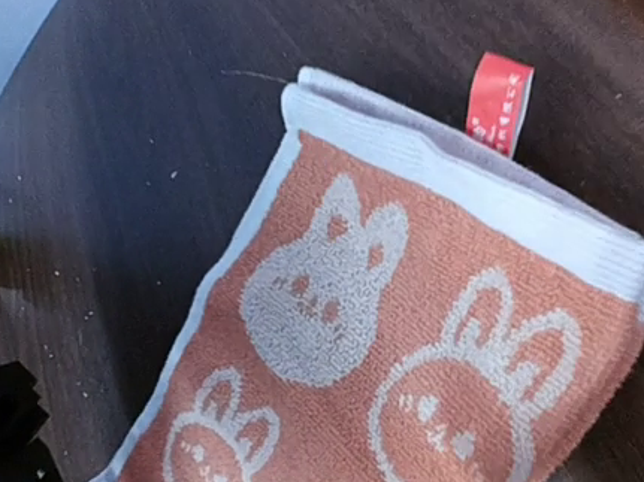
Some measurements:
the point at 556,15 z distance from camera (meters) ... 0.141
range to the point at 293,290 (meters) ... 0.164
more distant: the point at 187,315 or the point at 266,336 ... point at 187,315
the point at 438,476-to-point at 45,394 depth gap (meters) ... 0.162
